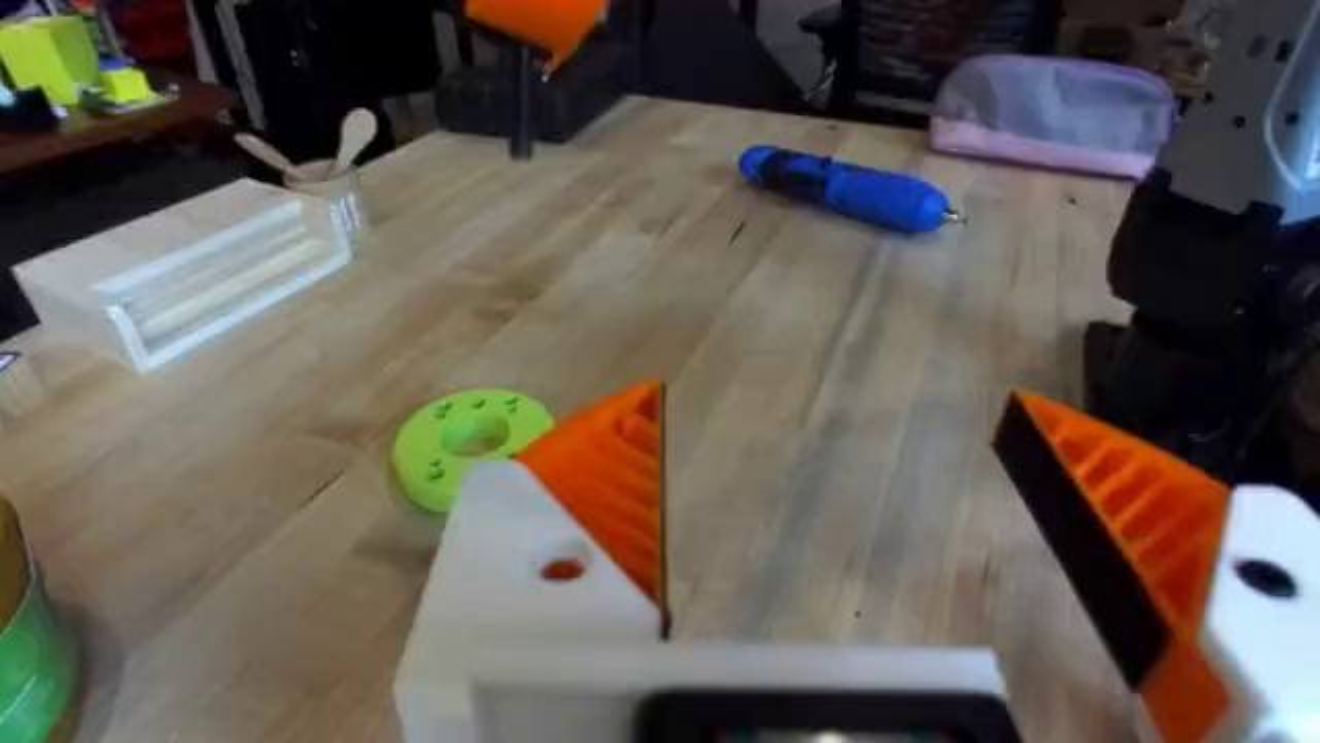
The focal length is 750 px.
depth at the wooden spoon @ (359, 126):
61.1 centimeters.
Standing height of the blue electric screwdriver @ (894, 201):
4.0 centimeters.
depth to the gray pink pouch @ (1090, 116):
73.8 centimeters.
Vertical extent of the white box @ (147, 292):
5.4 centimeters.
